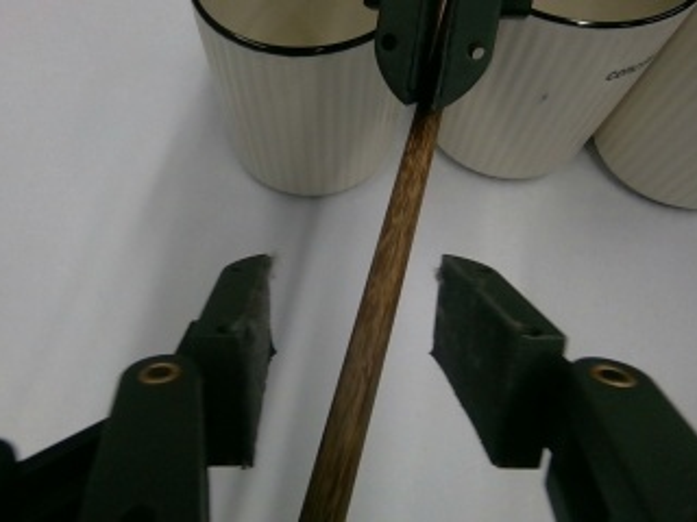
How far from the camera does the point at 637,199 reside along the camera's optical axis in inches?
9.81

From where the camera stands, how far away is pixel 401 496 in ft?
0.622

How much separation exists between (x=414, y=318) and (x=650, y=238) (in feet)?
0.408

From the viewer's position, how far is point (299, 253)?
231 mm

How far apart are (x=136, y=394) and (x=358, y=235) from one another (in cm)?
18.0

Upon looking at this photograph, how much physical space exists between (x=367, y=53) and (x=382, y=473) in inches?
6.33

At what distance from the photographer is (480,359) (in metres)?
0.084

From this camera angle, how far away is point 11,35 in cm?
28.9

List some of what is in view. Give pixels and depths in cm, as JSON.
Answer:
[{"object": "chopstick", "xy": [386, 283], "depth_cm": 8.7}]

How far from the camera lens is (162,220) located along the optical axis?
0.236 m

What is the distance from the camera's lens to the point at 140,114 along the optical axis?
0.265 m

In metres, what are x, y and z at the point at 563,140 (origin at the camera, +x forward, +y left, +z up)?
(0.222, -0.097, 0.055)

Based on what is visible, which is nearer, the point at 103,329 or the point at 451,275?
the point at 451,275

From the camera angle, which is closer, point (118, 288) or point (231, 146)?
point (118, 288)

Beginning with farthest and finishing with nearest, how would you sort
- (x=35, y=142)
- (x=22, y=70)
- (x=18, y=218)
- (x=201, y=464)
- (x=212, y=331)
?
(x=22, y=70) > (x=35, y=142) > (x=18, y=218) > (x=212, y=331) > (x=201, y=464)

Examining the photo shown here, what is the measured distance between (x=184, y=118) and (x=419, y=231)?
0.147 m

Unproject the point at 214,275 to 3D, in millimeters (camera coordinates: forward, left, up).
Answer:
(225, 65, -7)

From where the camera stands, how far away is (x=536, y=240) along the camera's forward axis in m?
0.238
